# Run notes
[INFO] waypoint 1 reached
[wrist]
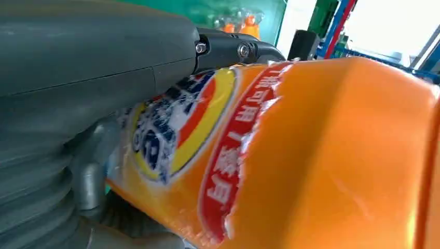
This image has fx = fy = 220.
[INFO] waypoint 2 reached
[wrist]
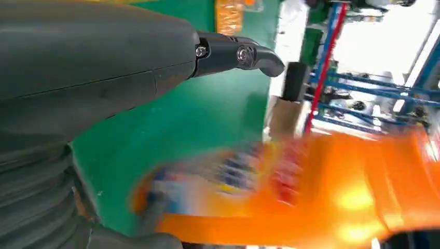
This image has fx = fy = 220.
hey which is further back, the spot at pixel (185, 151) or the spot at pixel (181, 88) The spot at pixel (185, 151).
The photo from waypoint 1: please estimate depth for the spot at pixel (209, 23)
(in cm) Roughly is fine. 46 cm.
